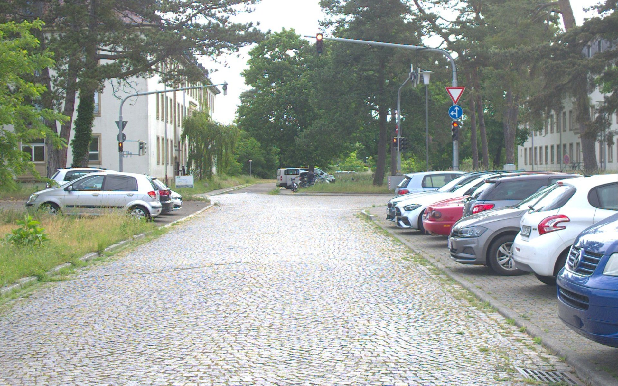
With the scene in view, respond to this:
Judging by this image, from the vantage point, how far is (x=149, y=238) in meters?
25.2

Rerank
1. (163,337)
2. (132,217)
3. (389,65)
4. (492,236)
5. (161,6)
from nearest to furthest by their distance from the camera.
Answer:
(163,337), (492,236), (132,217), (161,6), (389,65)

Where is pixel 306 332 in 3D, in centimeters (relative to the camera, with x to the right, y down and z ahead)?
(0, 134, 1043)

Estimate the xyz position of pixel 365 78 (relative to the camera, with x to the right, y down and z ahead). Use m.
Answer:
(4.02, -7.54, 75.45)

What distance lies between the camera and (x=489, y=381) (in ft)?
27.3

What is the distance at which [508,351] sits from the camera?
9799 millimetres

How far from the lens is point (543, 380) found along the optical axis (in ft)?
28.1

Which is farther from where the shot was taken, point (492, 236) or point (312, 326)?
point (492, 236)

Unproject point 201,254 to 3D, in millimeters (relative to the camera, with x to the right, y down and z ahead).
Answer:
(-1887, 1168, 19809)

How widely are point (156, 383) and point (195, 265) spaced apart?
32.3 ft

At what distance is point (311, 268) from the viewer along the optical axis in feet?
56.0

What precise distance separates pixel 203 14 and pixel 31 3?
7.99 m

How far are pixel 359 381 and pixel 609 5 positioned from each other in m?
28.1

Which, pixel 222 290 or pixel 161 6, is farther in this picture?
pixel 161 6

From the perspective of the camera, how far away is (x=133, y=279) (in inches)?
617

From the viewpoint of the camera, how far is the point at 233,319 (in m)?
11.3

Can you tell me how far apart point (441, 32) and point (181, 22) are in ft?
71.6

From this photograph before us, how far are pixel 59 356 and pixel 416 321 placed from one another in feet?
12.5

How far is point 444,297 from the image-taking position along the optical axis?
547 inches

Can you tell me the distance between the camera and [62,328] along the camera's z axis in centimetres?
1083

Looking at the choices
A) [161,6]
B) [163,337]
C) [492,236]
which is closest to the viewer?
[163,337]

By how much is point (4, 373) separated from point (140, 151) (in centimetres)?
7223
